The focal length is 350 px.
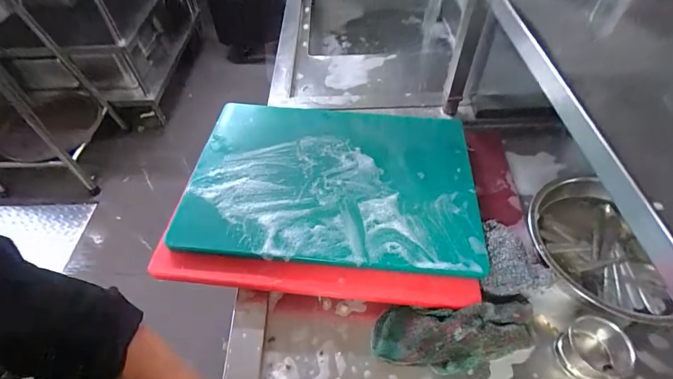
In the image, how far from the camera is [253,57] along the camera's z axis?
2580 mm

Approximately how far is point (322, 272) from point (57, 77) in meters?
1.964

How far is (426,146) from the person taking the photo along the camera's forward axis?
26.97 inches

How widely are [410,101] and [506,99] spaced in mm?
218

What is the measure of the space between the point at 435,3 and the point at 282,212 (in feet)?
3.306

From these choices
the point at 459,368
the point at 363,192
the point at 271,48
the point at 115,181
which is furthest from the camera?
the point at 271,48

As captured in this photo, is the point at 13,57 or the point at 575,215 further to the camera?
the point at 13,57

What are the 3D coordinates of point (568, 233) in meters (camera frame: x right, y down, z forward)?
(0.393, 0.074, 0.599)

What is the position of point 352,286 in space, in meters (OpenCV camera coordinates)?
(0.024, 0.145, 0.527)

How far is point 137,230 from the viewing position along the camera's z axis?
83.42 inches

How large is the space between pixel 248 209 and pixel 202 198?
0.083 metres

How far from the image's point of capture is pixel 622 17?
0.657m

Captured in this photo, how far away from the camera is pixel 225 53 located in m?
2.609

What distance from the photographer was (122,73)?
1883 mm

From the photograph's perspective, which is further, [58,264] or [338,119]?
[58,264]

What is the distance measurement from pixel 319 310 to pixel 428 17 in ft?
3.805

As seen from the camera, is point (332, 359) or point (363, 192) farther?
point (363, 192)

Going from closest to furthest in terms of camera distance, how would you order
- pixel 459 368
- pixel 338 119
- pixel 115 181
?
pixel 459 368 → pixel 338 119 → pixel 115 181

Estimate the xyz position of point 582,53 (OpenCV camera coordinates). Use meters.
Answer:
(0.516, -0.285, 0.740)

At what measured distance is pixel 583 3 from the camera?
678 mm

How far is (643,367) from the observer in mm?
497

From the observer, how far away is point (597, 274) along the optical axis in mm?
549

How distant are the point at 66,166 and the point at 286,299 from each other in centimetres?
162.8
